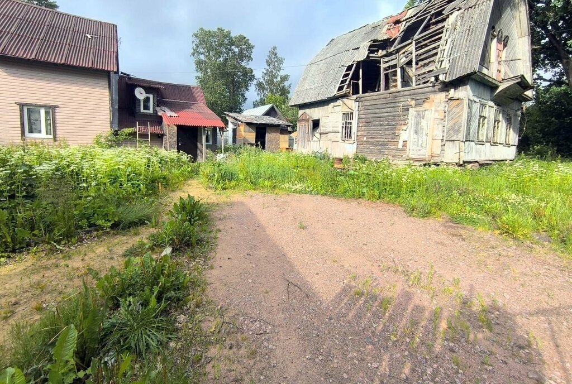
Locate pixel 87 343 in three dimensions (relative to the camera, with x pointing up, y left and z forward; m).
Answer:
(-1.04, 1.36, 2.00)

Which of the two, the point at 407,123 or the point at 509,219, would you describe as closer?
the point at 509,219

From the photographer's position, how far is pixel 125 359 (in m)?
1.78

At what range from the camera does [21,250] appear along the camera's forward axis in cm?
380

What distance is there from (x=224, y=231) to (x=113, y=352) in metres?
2.81

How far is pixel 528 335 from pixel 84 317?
3.67 meters

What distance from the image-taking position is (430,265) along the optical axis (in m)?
3.77

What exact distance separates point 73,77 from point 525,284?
16636mm

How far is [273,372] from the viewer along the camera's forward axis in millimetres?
2137

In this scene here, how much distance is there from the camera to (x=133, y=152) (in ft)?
27.0

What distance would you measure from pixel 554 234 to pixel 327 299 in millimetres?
4316

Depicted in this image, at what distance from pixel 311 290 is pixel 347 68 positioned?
1391 cm

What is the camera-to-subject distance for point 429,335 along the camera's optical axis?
2549mm

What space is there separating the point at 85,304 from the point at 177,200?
4522 mm

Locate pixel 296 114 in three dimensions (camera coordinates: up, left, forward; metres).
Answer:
(10.34, -1.46, 38.94)

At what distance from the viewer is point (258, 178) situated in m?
8.69

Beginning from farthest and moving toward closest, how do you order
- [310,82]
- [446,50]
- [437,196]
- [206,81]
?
[206,81] → [310,82] → [446,50] → [437,196]

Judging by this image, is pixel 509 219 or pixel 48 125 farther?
pixel 48 125

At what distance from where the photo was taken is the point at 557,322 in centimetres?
277

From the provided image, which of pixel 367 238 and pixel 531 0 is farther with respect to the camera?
pixel 531 0

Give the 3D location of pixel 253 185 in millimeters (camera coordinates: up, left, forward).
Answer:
(204, 938, 8508)

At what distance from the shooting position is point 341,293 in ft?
10.4

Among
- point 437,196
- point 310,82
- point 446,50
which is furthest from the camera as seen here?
point 310,82
